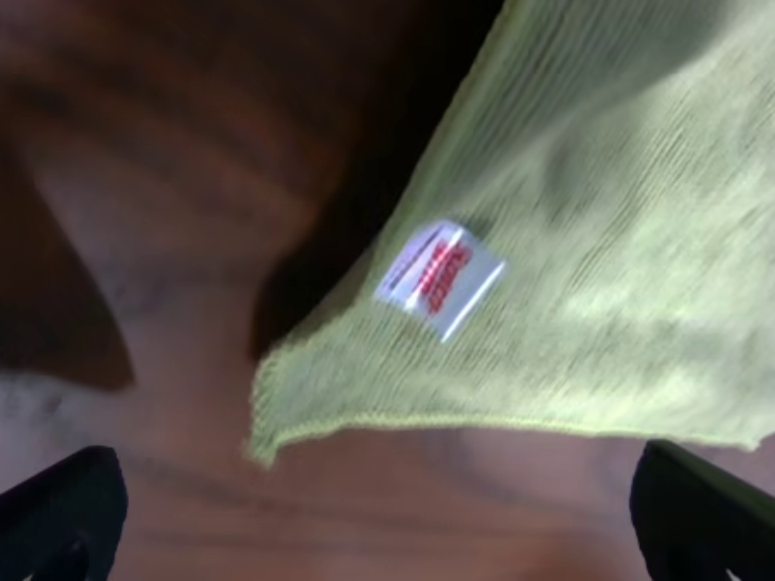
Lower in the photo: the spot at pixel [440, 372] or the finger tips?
The finger tips
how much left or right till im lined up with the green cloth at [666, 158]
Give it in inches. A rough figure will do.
Right 3 inches
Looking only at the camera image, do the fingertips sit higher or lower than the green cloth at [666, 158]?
Lower
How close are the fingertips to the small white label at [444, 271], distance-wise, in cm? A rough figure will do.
4 centimeters
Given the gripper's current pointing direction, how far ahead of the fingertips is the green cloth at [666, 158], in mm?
70 millimeters
